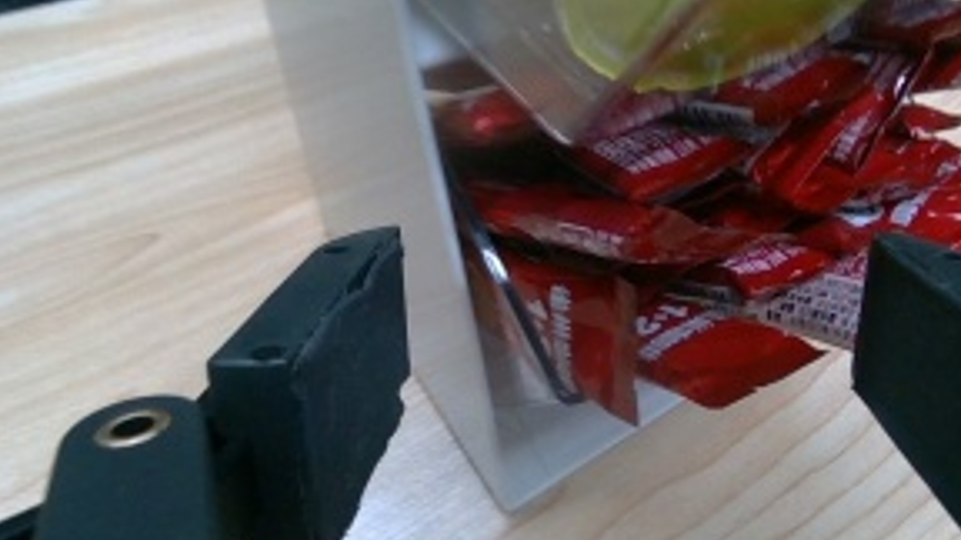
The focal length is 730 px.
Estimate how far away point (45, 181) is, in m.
0.27
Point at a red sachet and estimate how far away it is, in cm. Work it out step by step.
Position in the image: (578, 301)
Edge pixels: (563, 267), (636, 413)
Span in the image = sqrt((636 - 563)^2 + (413 - 267)^2) = 163 px
True span ≈ 3.0 cm
Depth = focal length * true span / span in the image = 730 * 3.0 / 163 = 13.4 cm
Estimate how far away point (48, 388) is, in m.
0.21
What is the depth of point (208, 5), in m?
0.35
